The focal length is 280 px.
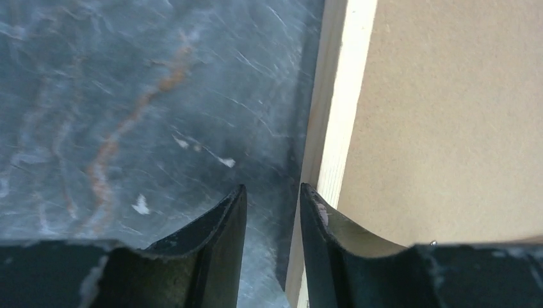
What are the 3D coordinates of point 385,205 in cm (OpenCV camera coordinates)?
(7.4, 3.4, 18.5)

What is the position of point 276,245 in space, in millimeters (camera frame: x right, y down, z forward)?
(1, 57, 175)

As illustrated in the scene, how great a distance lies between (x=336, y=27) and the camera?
12.7cm

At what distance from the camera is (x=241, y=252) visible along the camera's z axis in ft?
0.39

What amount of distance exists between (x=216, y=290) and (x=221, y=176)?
79 millimetres

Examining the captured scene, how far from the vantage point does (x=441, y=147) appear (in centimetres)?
18.2

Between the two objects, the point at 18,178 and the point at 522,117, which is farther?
the point at 522,117

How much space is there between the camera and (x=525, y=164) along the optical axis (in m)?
0.21

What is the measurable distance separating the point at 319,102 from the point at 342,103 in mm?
11

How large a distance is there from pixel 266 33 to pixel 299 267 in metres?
0.14

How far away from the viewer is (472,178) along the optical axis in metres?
0.20

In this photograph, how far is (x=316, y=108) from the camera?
0.471 feet

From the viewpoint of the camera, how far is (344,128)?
143 mm

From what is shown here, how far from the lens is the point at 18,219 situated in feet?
0.40

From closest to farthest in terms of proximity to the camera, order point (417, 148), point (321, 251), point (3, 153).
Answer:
1. point (321, 251)
2. point (3, 153)
3. point (417, 148)

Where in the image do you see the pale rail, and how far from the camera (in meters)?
(342, 97), 0.136 meters

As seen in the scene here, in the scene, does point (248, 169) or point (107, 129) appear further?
point (248, 169)

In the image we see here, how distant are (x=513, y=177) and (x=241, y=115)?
22.0 centimetres
